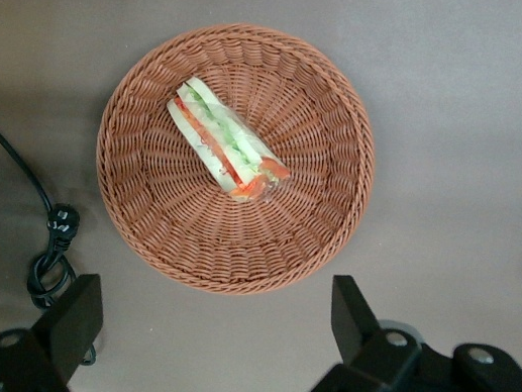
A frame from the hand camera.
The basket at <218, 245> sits 48 centimetres from the camera.
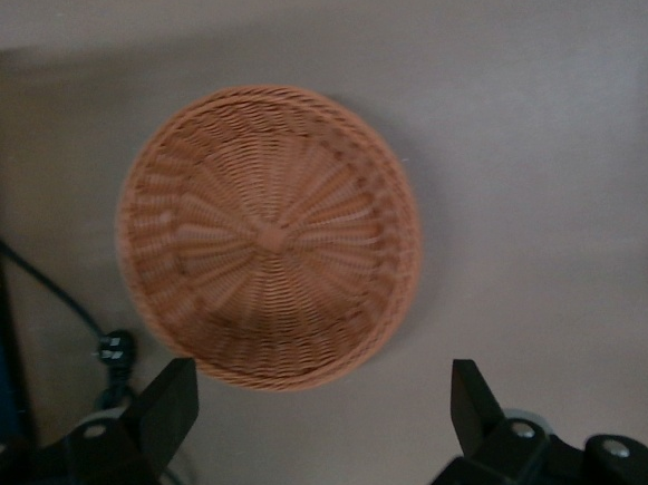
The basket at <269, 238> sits 45 centimetres from the camera.
